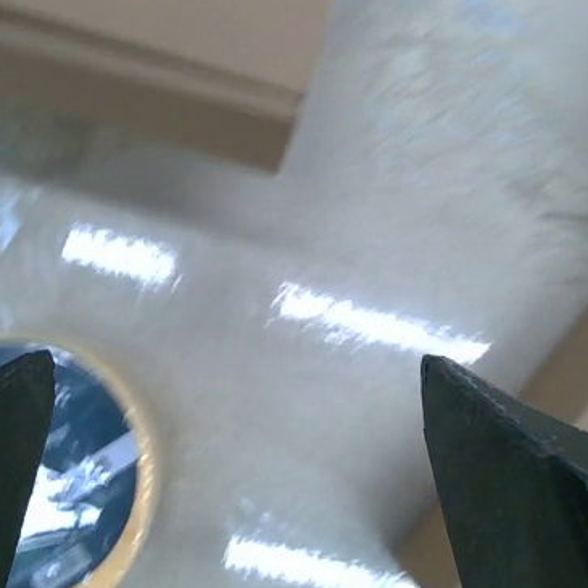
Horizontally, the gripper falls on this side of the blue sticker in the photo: right
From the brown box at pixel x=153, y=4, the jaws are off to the right as seen in the photo.
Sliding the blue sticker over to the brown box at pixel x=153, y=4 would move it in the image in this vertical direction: up.
